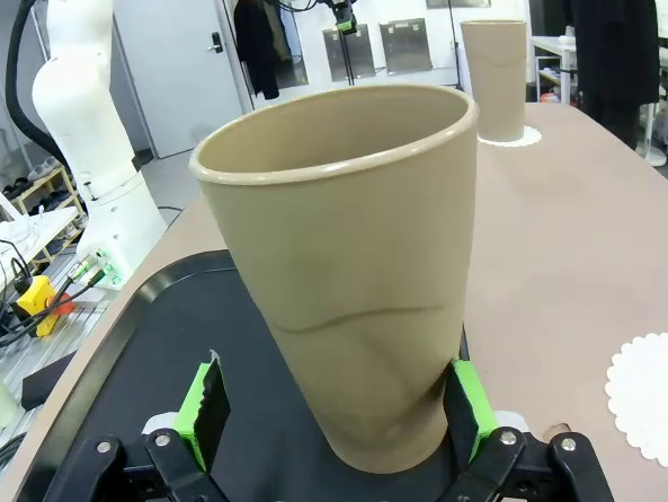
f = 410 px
Operator: How far back from the lens is the empty coaster at (653, 396), in inches?
Robot: 6.6
Operator: In this image, which is closer: the surface at (515, 357) or the surface at (72, 122)?
Robot: surface at (515, 357)
Operator: For this image, determine the depth of the surface at (177, 424). In inches, please.
Robot: 3.9
Operator: Which one is more in the foreground, the surface at (259, 390) or the surface at (206, 395)?
Robot: surface at (206, 395)
